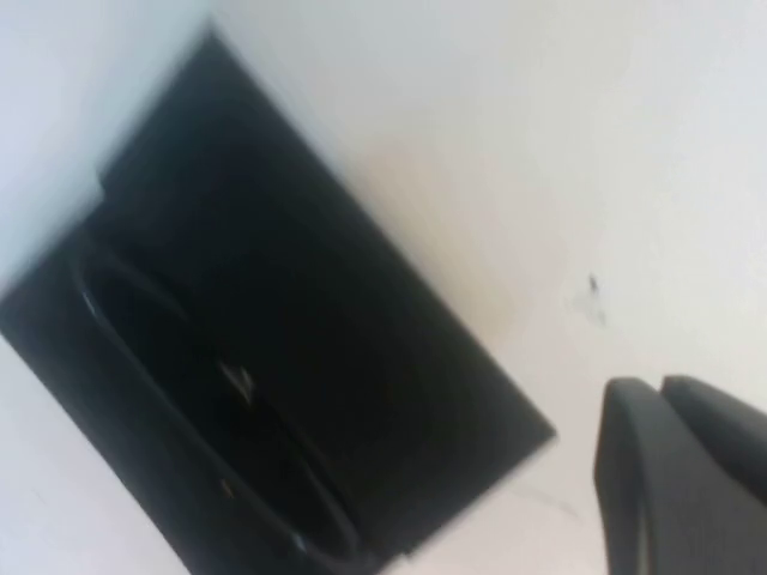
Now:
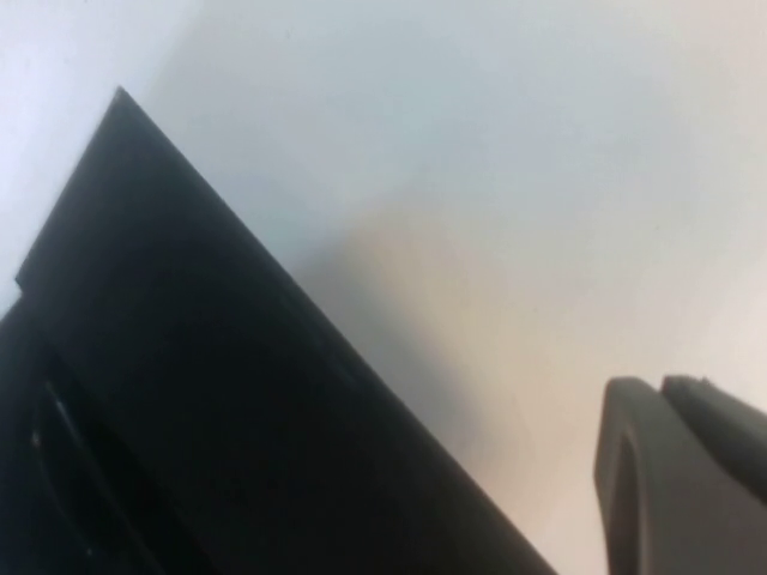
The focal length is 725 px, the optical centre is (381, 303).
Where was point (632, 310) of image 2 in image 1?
[563, 243]
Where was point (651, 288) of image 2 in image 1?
[577, 228]
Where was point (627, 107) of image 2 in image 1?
[570, 102]
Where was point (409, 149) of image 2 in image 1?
[413, 117]
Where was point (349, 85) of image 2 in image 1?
[371, 66]
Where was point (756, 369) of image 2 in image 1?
[642, 284]
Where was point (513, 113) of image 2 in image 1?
[491, 98]
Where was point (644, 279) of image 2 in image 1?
[573, 222]
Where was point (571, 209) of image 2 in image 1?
[526, 170]
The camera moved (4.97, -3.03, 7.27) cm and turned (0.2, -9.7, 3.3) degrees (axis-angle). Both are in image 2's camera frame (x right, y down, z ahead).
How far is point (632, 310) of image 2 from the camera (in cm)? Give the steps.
Match in image 1: (563, 243)
Lens distortion: small
With the camera's turn undone = (563, 243) rotated by (-0.2, 9.7, -3.3) degrees = (696, 227)
Disparity in y = 227 - 310 = -83 px
Pixels from centre = 227 - 303 = -76 px
Depth = (focal length * move down - pixels from centre * move ahead) / disparity = (725 * (-3.03) - (-76) * 7.27) / (-83) = (-2196.75 - (-552.52)) / (-83) = -1644.23 / (-83) = 19.8 cm
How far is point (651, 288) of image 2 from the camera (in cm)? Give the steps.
Match in image 1: (577, 228)
Lens distortion: small
With the camera's turn undone = (577, 228) rotated by (-0.2, 9.7, -3.3) degrees = (711, 210)
Disparity in y = 210 - 288 = -78 px
Pixels from centre = 210 - 303 = -93 px
Depth = (focal length * move down - pixels from centre * move ahead) / disparity = (725 * (-3.03) - (-93) * 7.27) / (-78) = (-2196.75 - (-676.11)) / (-78) = -1520.64 / (-78) = 19.5 cm
